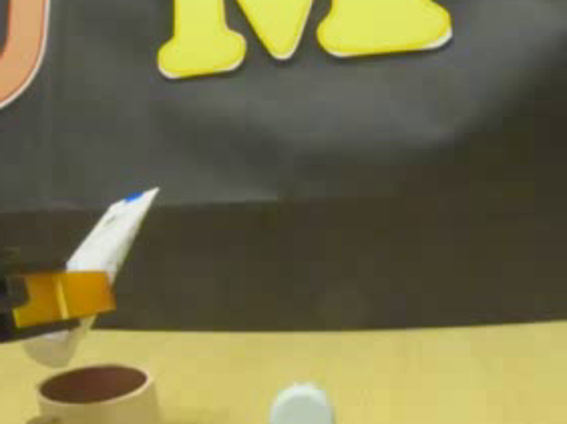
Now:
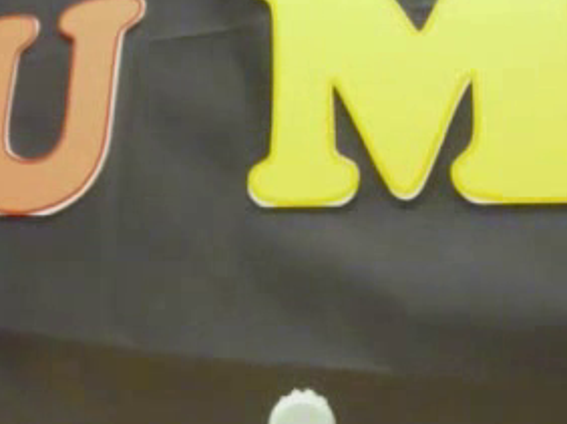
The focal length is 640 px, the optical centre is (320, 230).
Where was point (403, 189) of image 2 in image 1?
[280, 52]
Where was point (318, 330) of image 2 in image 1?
[221, 173]
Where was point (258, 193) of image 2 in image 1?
[166, 68]
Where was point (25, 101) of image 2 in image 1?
out of view
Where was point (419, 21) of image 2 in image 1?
out of view
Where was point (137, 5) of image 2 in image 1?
out of view
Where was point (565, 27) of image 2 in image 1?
out of view
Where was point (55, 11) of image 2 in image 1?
out of view
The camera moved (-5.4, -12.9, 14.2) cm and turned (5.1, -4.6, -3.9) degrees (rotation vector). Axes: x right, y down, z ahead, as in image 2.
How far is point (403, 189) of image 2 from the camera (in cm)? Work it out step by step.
In image 1: (280, 52)
Lens distortion: too large to triangulate
Depth ≈ 61.1 cm
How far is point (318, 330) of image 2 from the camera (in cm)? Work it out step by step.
In image 1: (221, 173)
Lens distortion: too large to triangulate
Depth ≈ 63.3 cm
